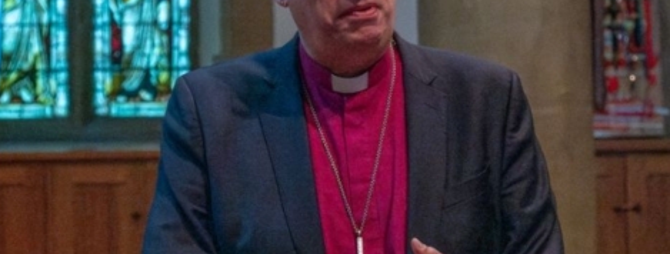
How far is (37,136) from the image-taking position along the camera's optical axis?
840 cm

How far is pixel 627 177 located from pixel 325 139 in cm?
531

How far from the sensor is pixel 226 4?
797 centimetres

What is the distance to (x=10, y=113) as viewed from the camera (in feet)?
27.7

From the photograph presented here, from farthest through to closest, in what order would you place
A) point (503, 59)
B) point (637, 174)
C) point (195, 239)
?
point (637, 174), point (503, 59), point (195, 239)

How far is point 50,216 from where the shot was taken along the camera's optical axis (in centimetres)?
737

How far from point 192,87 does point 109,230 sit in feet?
17.3

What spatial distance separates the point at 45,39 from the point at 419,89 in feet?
21.3

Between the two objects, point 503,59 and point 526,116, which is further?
point 503,59

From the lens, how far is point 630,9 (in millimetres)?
7799

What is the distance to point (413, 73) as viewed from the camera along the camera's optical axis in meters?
2.19

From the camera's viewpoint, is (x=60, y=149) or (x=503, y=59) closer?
(x=503, y=59)

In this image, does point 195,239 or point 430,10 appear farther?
point 430,10

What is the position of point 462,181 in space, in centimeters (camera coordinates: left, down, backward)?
(-16, 7, -211)

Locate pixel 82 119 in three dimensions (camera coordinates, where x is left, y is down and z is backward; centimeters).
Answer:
(130, -4, -840)

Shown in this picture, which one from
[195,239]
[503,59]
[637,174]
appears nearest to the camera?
[195,239]

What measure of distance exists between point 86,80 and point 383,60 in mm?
6393

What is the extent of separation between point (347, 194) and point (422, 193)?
0.10 meters

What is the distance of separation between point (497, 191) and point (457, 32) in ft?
10.1

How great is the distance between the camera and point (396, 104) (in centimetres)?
220

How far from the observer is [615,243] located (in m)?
7.34

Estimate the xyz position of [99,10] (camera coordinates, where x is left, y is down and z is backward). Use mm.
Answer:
(1216, -601, -8407)

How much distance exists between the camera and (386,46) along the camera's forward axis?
2.13 m
